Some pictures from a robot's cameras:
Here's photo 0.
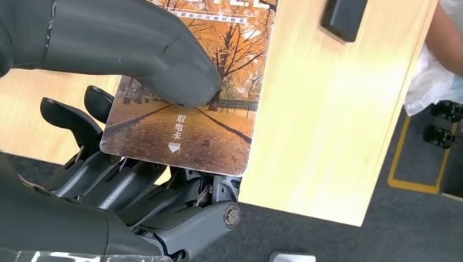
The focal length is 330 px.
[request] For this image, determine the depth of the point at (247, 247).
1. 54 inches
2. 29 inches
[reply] 1
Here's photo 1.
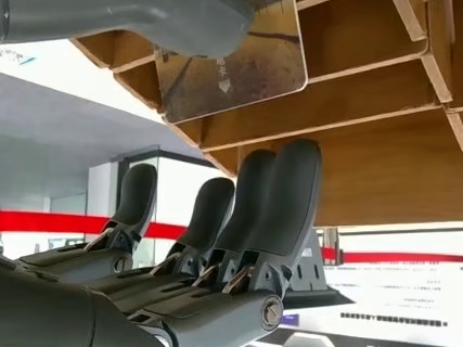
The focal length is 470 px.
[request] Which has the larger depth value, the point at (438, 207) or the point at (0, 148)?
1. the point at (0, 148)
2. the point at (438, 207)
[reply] 1
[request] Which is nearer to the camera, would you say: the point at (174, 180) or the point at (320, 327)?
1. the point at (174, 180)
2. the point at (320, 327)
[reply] 1
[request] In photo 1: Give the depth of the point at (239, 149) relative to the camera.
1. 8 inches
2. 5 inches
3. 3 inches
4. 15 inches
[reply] 1
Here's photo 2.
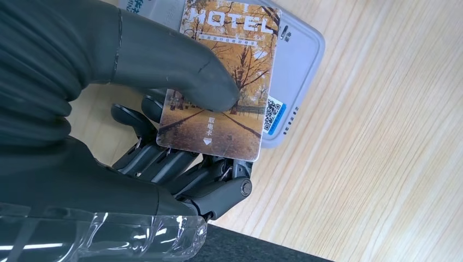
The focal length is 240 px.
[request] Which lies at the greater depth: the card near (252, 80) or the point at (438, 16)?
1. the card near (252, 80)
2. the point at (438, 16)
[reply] 2
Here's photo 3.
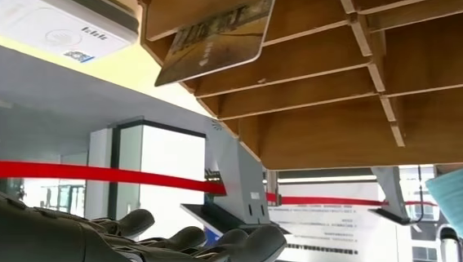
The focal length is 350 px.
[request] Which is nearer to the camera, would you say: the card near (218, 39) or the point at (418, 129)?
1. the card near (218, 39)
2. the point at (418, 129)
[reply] 1
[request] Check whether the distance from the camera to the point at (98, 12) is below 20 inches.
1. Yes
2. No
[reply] 1
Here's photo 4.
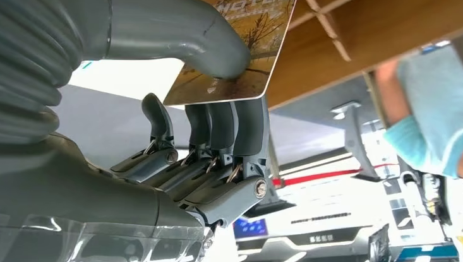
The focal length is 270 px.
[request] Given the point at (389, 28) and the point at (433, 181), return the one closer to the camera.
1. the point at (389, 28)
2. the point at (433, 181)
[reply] 1
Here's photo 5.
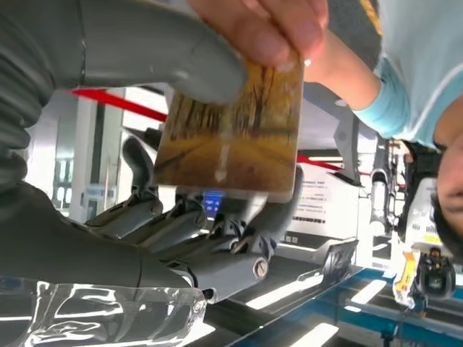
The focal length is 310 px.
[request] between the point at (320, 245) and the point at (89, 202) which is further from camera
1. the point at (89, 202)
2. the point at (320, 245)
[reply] 2
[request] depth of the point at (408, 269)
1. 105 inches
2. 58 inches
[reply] 2
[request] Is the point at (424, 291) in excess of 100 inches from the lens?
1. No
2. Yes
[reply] 1
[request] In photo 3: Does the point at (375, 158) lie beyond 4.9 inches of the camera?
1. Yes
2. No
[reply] 1
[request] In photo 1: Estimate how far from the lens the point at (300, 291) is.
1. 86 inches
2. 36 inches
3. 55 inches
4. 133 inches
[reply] 3
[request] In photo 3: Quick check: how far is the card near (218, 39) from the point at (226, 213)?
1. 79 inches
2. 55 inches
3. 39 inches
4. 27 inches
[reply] 2
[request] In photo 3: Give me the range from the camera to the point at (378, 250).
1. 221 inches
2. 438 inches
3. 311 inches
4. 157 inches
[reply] 1
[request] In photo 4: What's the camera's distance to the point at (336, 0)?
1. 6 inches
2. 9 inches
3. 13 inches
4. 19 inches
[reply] 1
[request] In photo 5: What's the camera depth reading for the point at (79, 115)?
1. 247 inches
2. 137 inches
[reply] 2
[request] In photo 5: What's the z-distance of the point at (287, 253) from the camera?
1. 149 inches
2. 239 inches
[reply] 2
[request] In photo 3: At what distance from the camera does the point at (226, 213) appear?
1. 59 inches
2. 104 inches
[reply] 1
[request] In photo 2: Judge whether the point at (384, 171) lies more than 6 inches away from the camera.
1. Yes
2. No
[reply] 1
